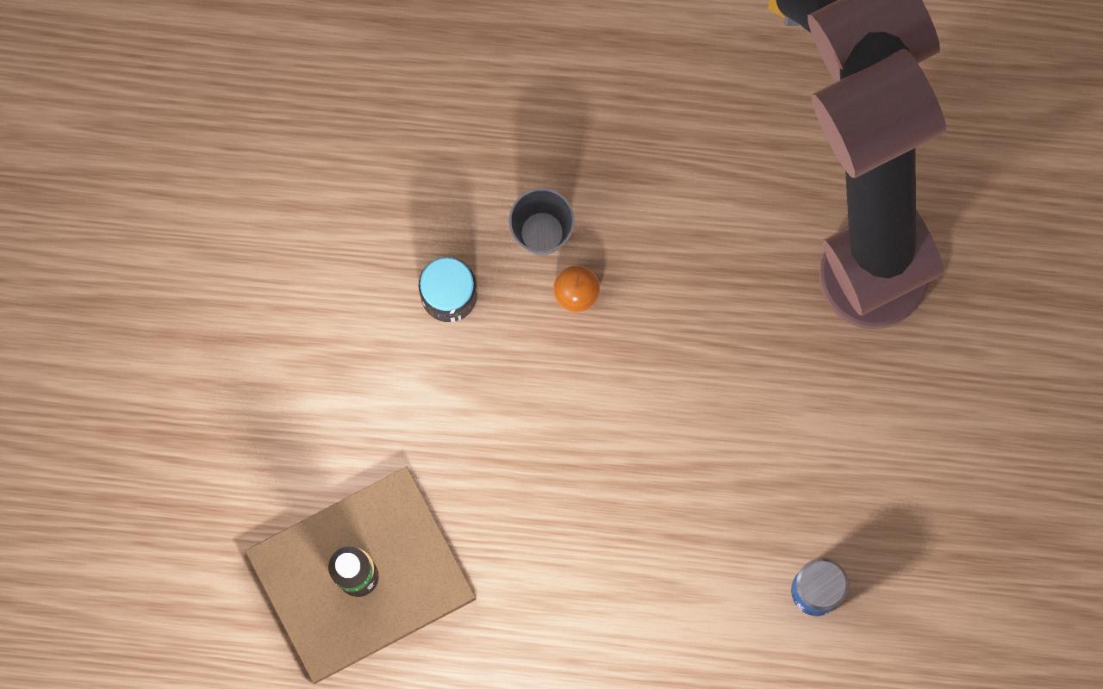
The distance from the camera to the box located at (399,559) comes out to 4.9 metres.
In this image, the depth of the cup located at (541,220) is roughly 5.0 metres.
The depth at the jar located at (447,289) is 4.9 metres.
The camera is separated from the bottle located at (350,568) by 4.7 metres.
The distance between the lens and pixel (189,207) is 5.0 metres.
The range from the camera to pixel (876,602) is 5.0 metres.
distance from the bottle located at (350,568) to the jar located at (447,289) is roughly 0.4 metres
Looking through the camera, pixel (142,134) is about 5.1 metres away.
